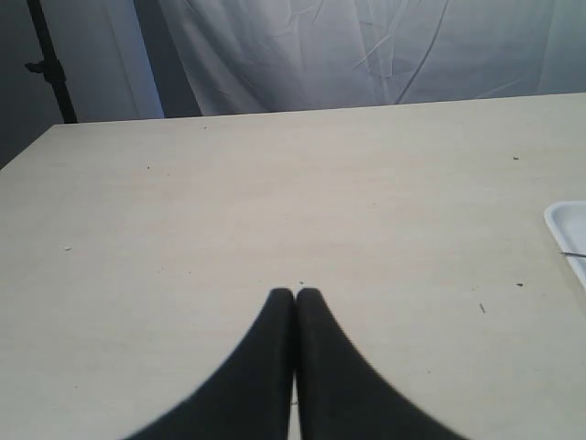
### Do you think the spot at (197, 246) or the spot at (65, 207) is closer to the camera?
spot at (197, 246)

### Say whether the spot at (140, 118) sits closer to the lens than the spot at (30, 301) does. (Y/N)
N

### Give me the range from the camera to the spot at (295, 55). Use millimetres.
803

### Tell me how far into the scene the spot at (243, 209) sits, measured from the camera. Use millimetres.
472

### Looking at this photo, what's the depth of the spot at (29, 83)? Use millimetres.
915

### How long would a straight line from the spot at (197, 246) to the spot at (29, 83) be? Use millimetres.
711

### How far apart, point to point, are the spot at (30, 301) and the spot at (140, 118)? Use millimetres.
801

